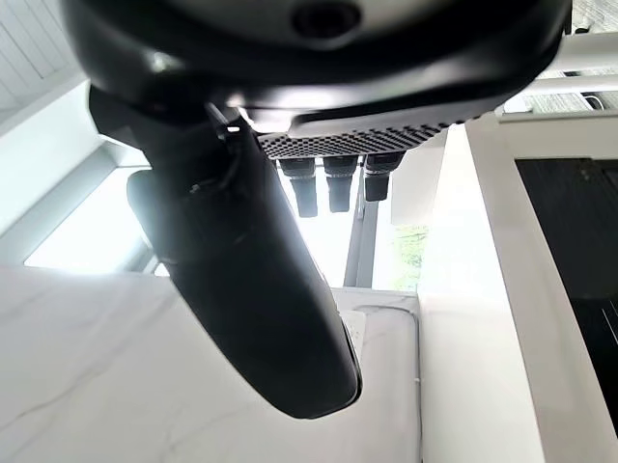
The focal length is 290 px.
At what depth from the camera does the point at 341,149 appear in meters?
0.10

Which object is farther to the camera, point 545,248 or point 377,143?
point 545,248

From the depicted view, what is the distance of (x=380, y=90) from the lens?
0.05 metres

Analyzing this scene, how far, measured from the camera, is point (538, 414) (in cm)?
17.6

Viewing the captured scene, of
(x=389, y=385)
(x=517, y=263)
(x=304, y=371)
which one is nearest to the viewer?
(x=304, y=371)

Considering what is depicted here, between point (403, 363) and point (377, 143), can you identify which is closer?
point (377, 143)

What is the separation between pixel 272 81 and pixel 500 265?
267 millimetres

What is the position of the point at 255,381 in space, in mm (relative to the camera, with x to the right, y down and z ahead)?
(-14, 37, 77)

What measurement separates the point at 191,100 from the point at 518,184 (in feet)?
1.17

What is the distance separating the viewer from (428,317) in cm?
62.8

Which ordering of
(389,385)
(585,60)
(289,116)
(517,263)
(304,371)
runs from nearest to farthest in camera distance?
1. (289,116)
2. (304,371)
3. (517,263)
4. (585,60)
5. (389,385)

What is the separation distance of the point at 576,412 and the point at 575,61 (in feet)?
1.83

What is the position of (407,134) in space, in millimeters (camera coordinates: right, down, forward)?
(25, -26, 71)

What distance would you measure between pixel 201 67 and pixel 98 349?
939 mm

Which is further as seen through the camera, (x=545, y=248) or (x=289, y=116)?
(x=545, y=248)

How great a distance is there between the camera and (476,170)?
333 mm

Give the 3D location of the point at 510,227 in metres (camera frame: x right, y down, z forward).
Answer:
(0.190, -0.013, 0.271)

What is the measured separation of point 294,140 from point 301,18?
4.0 centimetres

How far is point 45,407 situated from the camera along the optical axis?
0.66 metres

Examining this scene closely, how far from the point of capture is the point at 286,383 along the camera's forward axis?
78 mm

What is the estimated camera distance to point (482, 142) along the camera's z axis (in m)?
0.37

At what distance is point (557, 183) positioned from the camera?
0.34 metres

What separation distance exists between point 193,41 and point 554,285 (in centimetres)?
28.4
